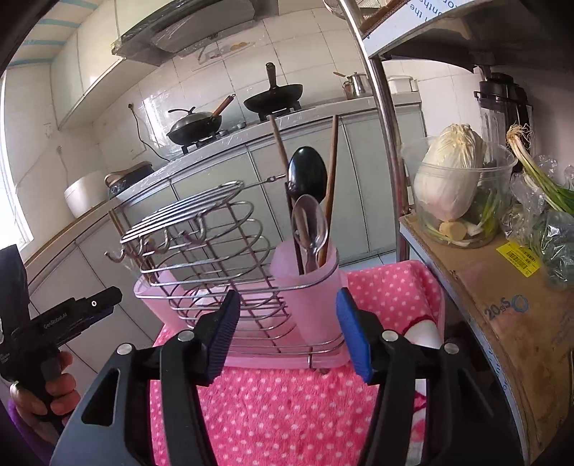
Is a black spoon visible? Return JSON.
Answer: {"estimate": true}
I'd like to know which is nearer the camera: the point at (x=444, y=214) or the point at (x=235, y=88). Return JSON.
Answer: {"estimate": "point at (x=444, y=214)"}
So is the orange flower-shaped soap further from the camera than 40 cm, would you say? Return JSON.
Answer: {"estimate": null}
